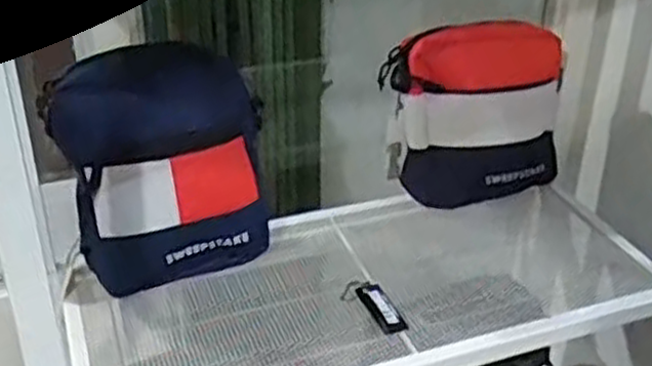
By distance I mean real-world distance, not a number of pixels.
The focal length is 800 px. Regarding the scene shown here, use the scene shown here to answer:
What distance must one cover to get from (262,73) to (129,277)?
55.7 cm

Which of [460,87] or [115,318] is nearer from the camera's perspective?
[460,87]

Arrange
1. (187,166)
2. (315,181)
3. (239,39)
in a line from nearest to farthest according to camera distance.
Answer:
(187,166), (239,39), (315,181)

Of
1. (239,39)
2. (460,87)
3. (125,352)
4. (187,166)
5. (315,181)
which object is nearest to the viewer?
(187,166)

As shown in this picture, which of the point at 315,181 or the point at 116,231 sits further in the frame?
the point at 315,181

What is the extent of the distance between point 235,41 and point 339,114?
8.78 inches

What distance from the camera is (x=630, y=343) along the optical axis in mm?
925

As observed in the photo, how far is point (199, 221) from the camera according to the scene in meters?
0.702

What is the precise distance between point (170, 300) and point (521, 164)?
1.394 ft

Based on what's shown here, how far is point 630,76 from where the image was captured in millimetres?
834

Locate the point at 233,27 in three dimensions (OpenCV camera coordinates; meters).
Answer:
(-0.133, -0.224, 1.148)

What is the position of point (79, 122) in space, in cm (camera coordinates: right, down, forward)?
(-20.9, -5.1, 68.0)

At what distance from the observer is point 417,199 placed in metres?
0.849

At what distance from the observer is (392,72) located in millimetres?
808

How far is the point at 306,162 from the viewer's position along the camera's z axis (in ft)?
4.215

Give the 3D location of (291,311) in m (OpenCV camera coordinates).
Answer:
(-0.037, 0.138, 0.860)

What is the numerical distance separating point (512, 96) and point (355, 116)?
51.5 centimetres

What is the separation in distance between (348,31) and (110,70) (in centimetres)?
55.2

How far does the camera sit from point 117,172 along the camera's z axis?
2.216ft

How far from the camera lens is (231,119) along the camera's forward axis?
0.692 meters

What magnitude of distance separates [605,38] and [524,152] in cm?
16.1

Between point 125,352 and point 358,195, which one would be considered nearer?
point 125,352

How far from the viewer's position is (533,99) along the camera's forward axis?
31.72 inches
